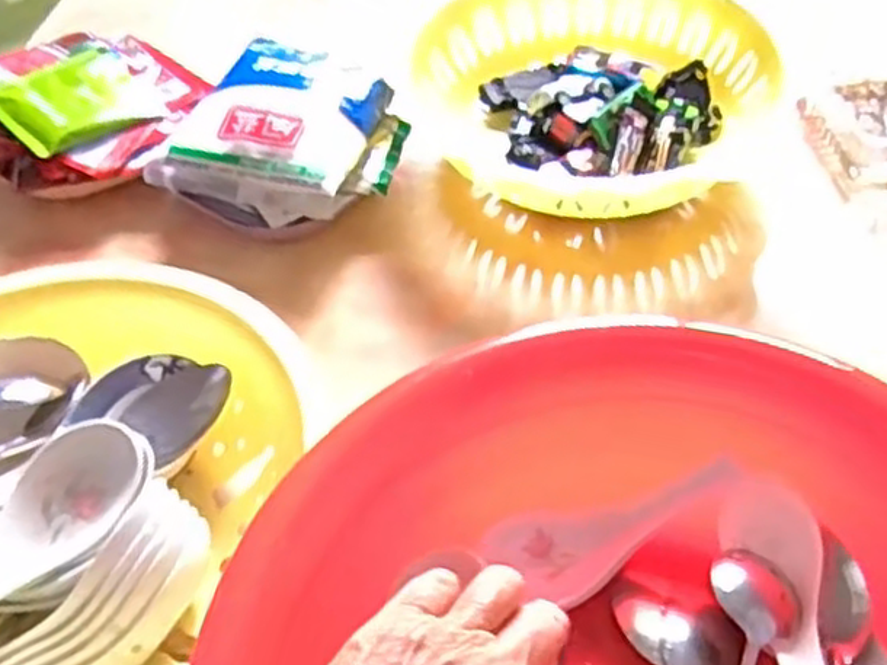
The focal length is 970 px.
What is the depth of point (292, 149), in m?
0.574
